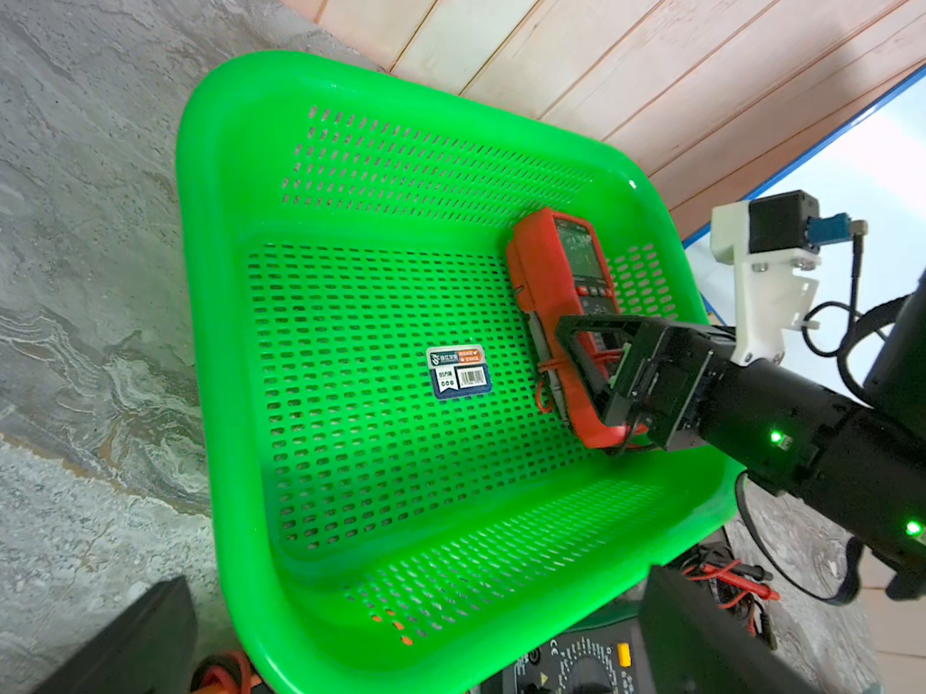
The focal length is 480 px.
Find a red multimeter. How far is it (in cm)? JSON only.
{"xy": [560, 275], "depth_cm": 34.8}
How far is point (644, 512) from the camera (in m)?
0.298
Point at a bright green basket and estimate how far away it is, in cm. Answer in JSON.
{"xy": [427, 530], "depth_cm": 29.0}
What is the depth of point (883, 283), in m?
0.376
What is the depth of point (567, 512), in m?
0.307
